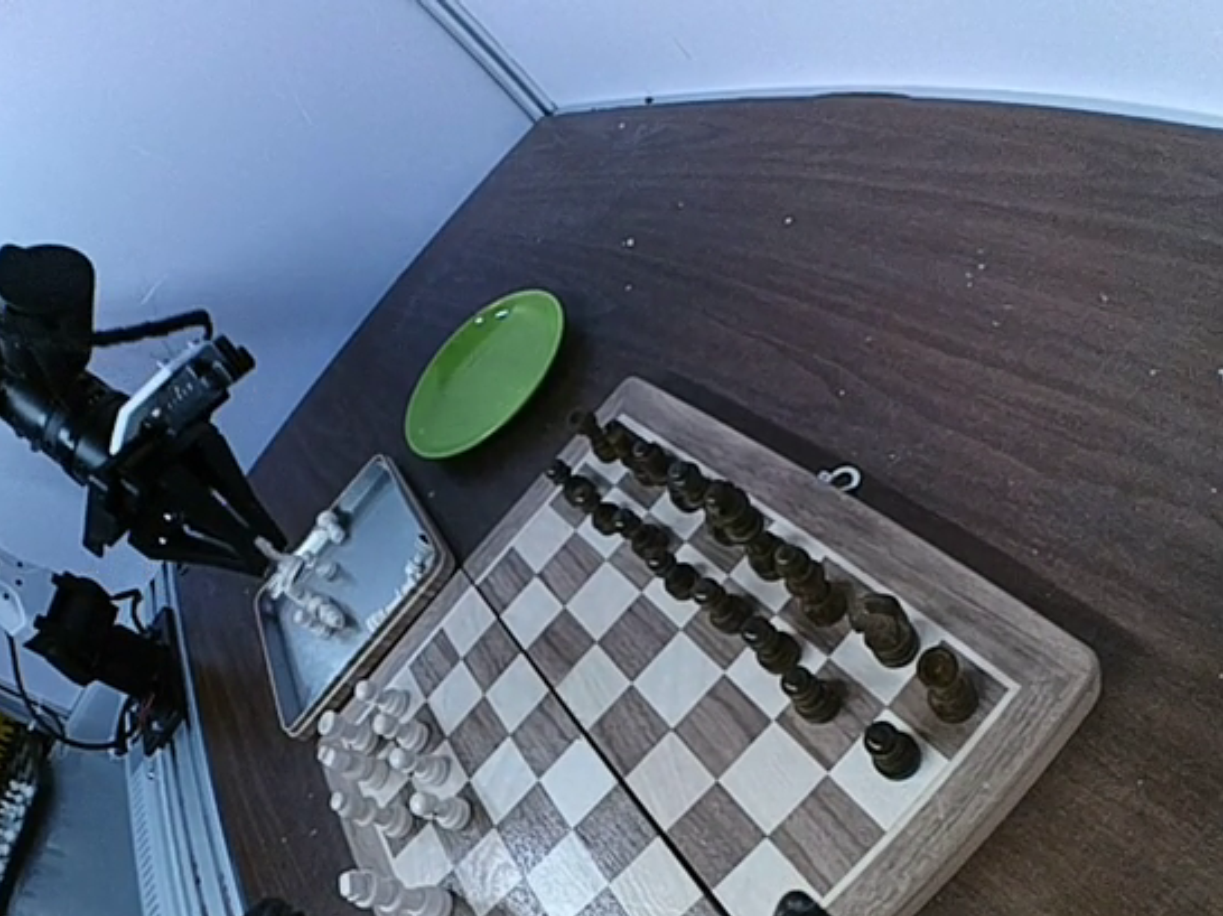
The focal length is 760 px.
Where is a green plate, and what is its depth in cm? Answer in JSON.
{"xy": [480, 379], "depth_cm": 56.2}
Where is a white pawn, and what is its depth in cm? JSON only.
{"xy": [451, 811], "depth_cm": 32.5}
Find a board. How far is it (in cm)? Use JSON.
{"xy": [764, 805], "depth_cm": 24.2}
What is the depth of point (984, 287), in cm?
30.7
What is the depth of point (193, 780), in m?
0.568
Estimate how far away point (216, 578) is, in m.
0.743
